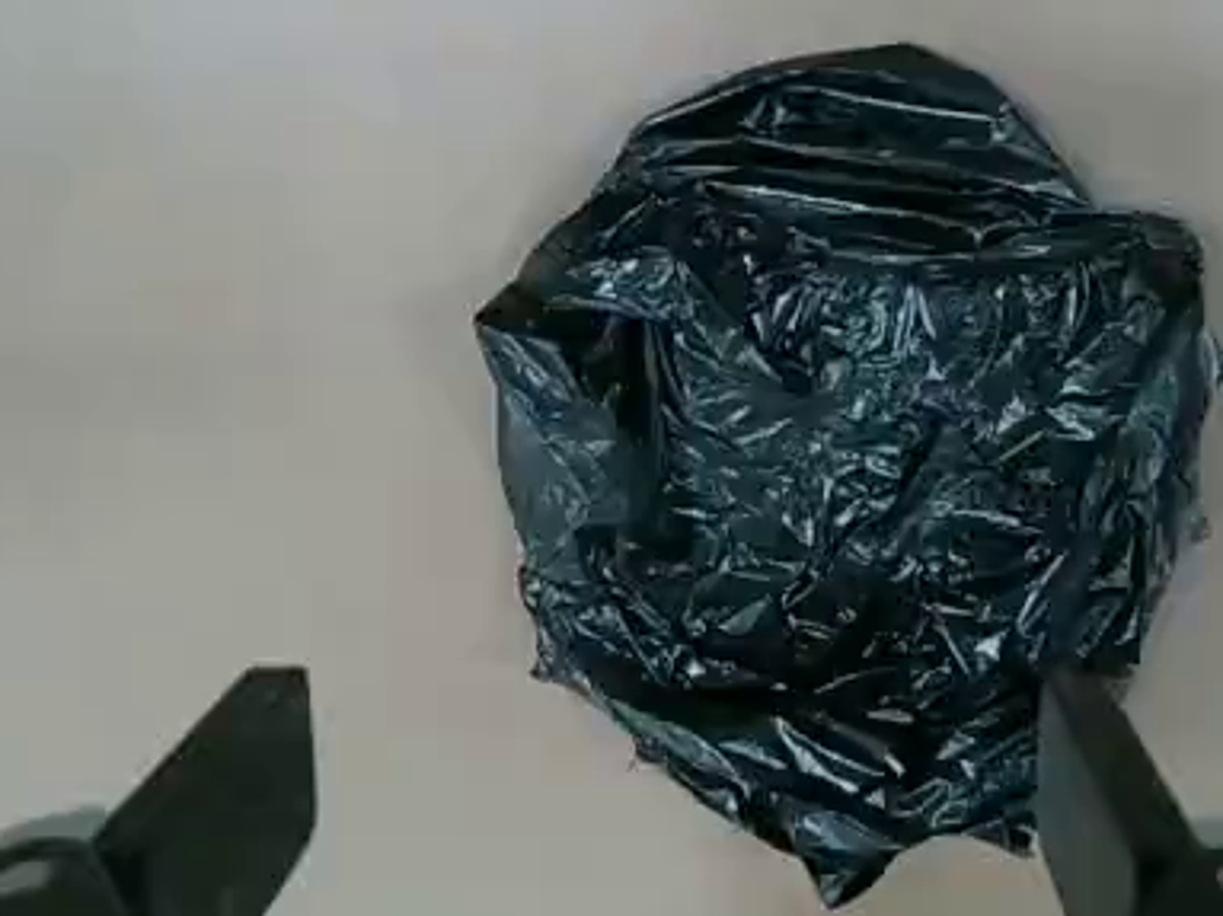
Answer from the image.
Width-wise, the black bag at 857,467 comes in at 331 millimetres.
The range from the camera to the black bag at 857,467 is 599 millimetres.
